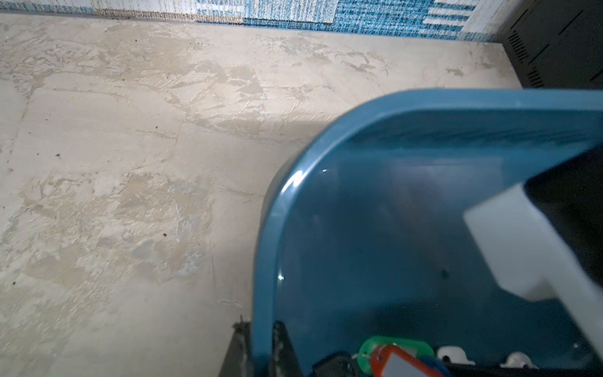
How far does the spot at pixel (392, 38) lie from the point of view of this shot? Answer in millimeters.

about 381 millimeters

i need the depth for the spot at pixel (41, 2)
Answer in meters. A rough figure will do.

about 0.27 meters

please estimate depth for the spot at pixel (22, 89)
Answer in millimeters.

about 213 millimeters

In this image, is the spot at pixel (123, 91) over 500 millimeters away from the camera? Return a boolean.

false

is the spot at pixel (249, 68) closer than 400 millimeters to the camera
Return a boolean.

true

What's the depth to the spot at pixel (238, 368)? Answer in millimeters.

about 70 millimeters

